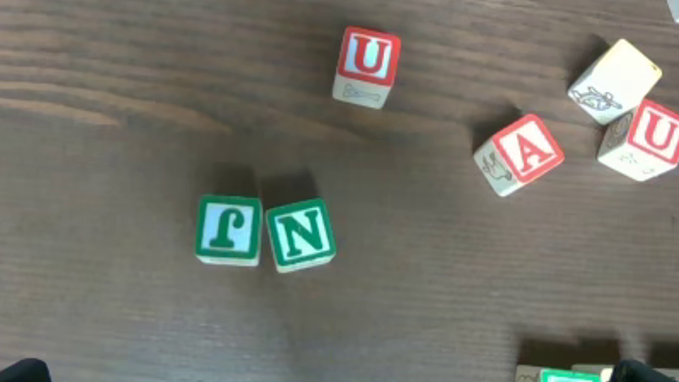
What's the minimum gripper opening that fits around the red-lettered cube @ (517, 156)?
(a) 19 millimeters (b) 38 millimeters (c) 27 millimeters (d) 53 millimeters
b
I need the width of the green-lettered cube @ (229, 214).
(a) 30 millimeters (b) 16 millimeters
a
